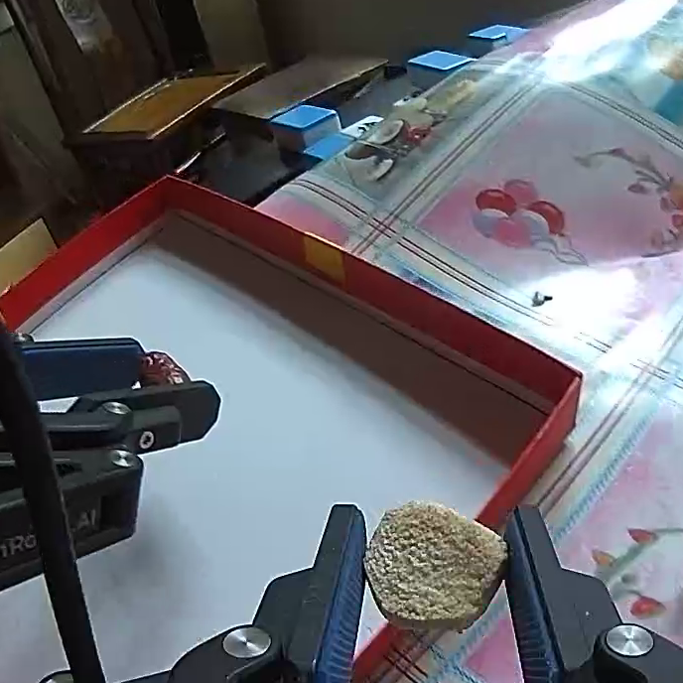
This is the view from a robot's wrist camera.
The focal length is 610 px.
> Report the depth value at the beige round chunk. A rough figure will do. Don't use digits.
eleven centimetres
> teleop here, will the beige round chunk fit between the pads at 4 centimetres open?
yes
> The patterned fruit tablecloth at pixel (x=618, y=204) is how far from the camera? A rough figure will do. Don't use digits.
twenty-nine centimetres
